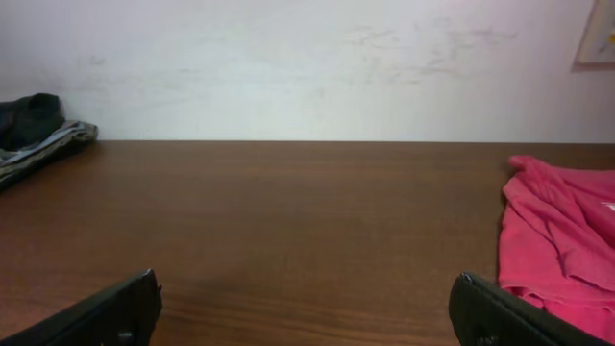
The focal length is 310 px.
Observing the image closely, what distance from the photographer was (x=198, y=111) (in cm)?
65.2

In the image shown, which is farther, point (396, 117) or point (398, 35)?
point (396, 117)

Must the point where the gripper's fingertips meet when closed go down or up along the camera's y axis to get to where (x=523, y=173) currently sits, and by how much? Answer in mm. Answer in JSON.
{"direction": "up", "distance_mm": 33}

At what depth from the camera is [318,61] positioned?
572mm

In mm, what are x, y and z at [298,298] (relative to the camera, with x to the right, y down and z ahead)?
(-6, 121, 299)

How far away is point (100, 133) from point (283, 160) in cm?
46.4

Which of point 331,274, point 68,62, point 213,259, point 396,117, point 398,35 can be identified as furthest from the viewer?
point 68,62

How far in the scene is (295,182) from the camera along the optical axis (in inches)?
19.44

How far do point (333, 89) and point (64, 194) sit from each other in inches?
19.55

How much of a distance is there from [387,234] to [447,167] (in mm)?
202

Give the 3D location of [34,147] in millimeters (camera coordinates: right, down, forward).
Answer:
(-511, -46, 583)

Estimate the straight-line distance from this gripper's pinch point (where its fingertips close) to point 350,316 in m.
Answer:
0.210

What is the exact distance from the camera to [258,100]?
2.041ft

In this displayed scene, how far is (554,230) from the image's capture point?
0.347 m

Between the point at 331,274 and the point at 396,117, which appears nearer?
the point at 331,274

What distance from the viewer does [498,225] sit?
0.373m

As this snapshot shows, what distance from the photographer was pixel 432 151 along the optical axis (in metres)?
0.560

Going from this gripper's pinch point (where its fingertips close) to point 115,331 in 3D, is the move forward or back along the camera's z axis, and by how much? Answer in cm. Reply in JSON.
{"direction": "back", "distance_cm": 2.1}

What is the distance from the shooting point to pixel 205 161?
580 mm

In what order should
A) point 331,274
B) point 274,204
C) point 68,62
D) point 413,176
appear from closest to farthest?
point 331,274 < point 274,204 < point 413,176 < point 68,62

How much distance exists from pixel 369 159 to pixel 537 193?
0.245 meters

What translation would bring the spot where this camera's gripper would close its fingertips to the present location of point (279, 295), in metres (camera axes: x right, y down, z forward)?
(-0.025, 0.086, 0.209)

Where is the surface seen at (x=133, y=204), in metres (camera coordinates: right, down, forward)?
(-0.258, 0.049, 0.467)

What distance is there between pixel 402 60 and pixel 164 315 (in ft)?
1.708

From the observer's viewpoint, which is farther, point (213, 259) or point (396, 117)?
point (396, 117)

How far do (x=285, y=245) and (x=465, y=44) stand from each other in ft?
1.475

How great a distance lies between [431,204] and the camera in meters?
0.421
